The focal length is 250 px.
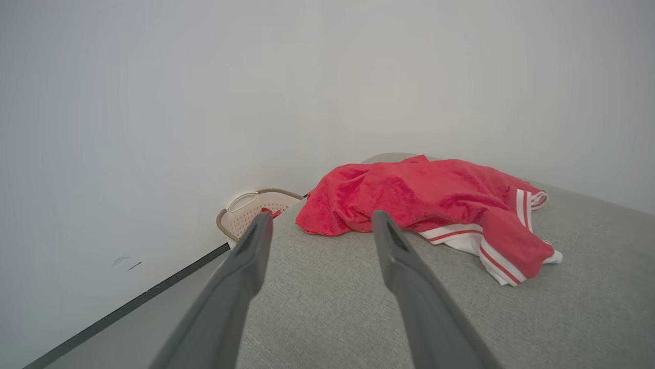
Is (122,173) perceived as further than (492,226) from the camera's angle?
Yes

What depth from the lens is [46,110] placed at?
43.9 centimetres

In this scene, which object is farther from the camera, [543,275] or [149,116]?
[149,116]

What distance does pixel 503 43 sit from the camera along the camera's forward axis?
515 mm

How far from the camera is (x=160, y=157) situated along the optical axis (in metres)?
0.62

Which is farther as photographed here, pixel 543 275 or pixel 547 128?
pixel 547 128

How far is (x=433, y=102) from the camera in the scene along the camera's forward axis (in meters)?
0.66

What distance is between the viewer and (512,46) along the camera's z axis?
1.667 ft

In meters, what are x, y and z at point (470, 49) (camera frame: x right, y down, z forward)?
(0.326, -0.293, 0.557)

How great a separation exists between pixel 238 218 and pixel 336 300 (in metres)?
0.66

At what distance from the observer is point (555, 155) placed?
53.9cm

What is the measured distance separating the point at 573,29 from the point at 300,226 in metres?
0.62

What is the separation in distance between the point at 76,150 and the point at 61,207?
0.414 ft

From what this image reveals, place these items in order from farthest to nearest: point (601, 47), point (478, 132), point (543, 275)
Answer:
point (478, 132)
point (601, 47)
point (543, 275)

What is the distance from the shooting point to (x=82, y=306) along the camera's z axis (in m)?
0.59

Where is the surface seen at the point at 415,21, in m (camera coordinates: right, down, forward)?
(0.217, -0.381, 0.600)

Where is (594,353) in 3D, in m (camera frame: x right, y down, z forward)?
(0.221, 0.144, 0.189)

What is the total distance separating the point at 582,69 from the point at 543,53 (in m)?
0.08

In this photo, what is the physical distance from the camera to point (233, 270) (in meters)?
0.07

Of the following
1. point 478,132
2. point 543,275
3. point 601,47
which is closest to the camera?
point 543,275

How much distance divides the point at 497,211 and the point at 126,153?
708 mm

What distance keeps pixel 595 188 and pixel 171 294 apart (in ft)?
3.74

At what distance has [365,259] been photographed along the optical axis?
0.29 meters
